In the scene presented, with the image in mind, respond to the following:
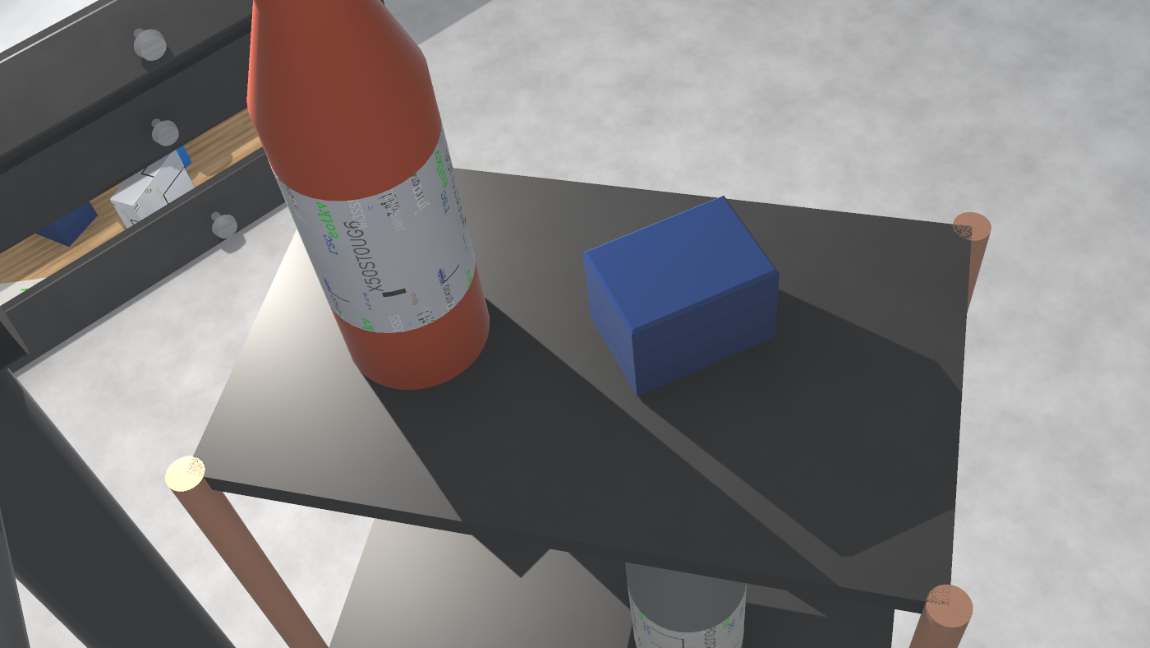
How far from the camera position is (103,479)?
4.085 ft

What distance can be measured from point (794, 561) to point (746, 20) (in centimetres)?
122.1

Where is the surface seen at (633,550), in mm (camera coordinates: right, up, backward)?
(21, -82, -446)

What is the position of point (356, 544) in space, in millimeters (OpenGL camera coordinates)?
(-210, -211, -1178)

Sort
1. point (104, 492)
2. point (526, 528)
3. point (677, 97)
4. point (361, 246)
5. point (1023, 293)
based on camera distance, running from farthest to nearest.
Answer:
point (677, 97) > point (1023, 293) > point (104, 492) > point (526, 528) > point (361, 246)

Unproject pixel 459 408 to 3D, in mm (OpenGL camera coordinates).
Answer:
(-46, -33, -488)

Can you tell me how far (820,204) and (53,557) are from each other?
3.252 feet

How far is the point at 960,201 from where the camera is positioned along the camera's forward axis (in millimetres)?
1357

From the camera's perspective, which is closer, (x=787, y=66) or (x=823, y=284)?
(x=823, y=284)

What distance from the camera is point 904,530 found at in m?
0.441

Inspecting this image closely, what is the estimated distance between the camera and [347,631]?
664mm

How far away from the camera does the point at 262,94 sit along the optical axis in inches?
15.02

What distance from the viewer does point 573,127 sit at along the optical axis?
1475 millimetres

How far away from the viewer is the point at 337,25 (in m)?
0.363

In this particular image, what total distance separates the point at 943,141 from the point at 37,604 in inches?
42.37

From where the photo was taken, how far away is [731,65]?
4.965 feet

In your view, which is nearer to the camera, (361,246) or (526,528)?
(361,246)

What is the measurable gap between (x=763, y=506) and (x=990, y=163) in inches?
41.13

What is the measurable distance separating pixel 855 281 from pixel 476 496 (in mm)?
179

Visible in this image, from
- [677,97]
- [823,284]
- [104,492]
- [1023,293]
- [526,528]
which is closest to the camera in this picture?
[526,528]

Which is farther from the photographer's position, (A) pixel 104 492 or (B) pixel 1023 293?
(B) pixel 1023 293

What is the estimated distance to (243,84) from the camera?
1362 millimetres

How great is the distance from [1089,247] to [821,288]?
916 millimetres
